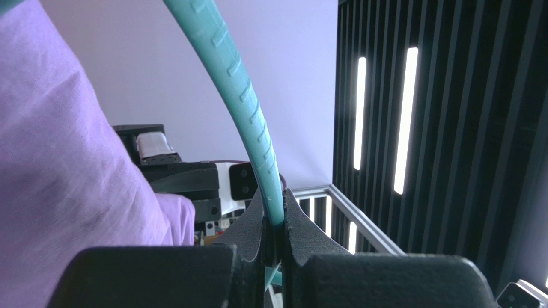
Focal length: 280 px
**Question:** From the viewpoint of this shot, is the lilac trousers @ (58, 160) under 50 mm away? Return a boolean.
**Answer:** False

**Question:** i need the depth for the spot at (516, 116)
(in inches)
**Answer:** Maybe 58.4 in.

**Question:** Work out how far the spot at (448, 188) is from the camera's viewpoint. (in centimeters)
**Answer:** Looks like 189.9 cm.

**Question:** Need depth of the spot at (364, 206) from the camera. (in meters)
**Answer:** Approximately 3.107 m.

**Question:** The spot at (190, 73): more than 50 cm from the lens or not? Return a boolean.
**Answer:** True

